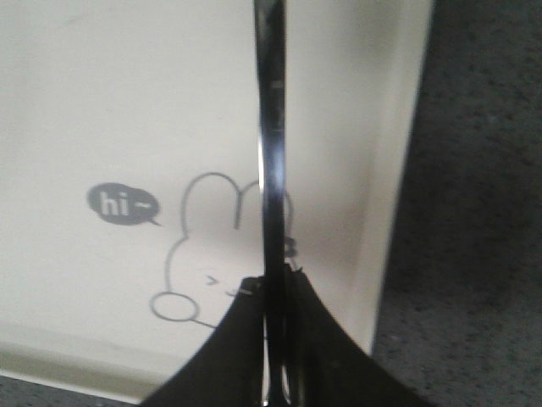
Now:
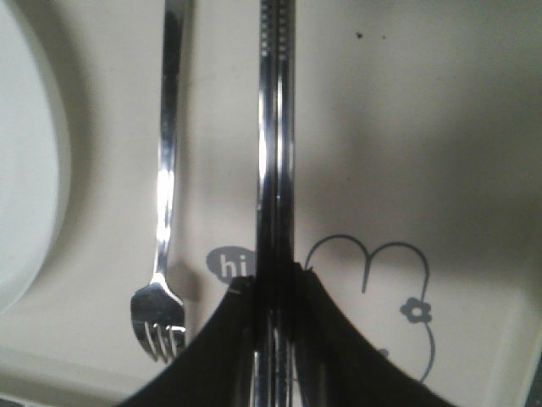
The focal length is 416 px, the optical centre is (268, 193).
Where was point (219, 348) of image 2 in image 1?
on the gripper
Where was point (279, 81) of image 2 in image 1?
moved
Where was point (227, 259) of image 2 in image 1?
[108, 197]
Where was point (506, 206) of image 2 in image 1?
[355, 147]
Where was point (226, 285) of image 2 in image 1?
[106, 223]
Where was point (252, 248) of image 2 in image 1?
[133, 185]
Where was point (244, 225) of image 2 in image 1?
[125, 162]
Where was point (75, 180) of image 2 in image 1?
out of view
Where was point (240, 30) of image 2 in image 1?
out of view
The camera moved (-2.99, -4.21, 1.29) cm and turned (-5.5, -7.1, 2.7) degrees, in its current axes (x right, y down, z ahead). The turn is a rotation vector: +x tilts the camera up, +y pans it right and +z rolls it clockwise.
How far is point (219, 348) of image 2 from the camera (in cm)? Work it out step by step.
Match in image 1: it moves with the camera, so can't triangulate
Estimated depth ≈ 7.8 cm
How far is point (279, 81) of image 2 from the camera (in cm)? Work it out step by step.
Match in image 1: it moved, so can't triangulate
Estimated depth ≈ 10.2 cm
